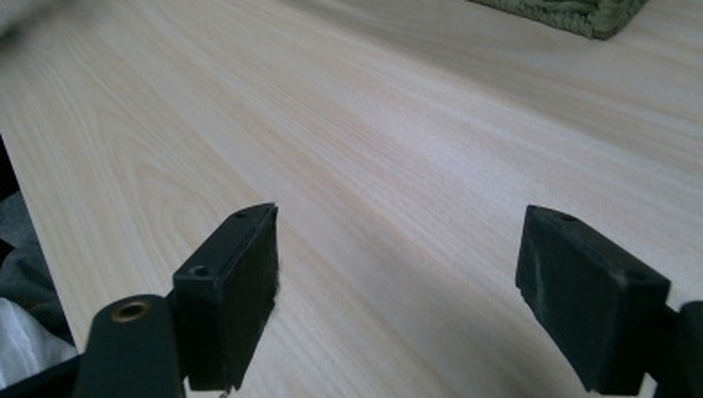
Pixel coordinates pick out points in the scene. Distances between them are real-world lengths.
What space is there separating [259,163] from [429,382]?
125mm

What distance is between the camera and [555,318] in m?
0.08

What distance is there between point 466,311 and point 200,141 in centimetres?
16.6

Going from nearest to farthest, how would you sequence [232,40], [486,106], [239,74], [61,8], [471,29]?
[486,106], [471,29], [239,74], [232,40], [61,8]

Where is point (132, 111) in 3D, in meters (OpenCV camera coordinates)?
(-0.143, -0.057, 0.256)

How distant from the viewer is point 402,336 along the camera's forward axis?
130mm

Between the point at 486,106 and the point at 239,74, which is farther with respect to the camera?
the point at 239,74

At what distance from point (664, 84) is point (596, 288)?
11.4 cm

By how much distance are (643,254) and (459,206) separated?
5.8cm

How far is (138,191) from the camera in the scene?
0.704 feet

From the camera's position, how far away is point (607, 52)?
0.501ft

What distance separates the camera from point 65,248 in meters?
0.21

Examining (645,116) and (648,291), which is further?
(645,116)

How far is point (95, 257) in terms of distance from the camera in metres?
0.20

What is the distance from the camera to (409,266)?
14.0cm

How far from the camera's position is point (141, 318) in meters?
0.06

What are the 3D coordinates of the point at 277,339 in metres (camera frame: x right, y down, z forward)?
(-0.027, 0.052, 0.144)

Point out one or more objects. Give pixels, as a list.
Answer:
- basket [561, 2]
